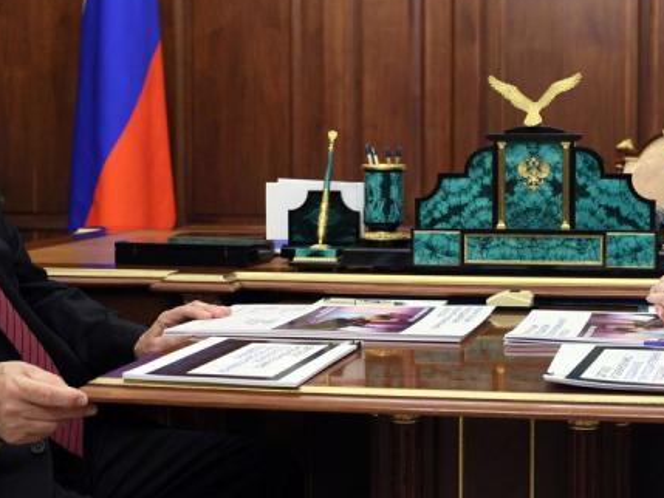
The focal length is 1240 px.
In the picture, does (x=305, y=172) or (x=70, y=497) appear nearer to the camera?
(x=70, y=497)

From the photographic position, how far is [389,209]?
286 cm

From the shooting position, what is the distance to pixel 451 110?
4.11 metres

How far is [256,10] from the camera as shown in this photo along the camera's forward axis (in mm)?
4215

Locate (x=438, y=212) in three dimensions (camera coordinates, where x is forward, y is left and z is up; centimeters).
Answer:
(270, -23, 8)

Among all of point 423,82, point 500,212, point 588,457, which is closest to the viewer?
point 588,457

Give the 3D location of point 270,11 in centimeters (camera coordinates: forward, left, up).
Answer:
(420, 21, 80)

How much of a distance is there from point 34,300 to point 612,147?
2196 millimetres

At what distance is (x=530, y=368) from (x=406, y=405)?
26 centimetres

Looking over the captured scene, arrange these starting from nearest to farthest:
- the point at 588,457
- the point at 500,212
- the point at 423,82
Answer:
1. the point at 588,457
2. the point at 500,212
3. the point at 423,82

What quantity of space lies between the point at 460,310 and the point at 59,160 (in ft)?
8.45

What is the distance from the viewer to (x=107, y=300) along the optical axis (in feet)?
9.23

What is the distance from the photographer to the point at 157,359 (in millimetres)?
1792

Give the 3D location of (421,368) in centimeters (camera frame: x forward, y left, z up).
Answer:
(172, -12, -17)

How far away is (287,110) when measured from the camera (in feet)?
13.9

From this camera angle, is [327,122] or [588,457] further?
[327,122]

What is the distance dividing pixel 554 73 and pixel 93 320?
2.14 m

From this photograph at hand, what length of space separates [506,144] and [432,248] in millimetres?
278

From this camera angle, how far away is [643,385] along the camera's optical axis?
1533 mm

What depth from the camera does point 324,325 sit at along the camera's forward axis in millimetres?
2051

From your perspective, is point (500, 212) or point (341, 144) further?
point (341, 144)

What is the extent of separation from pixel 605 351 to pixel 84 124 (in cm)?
271

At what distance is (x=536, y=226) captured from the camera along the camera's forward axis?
2.66 metres
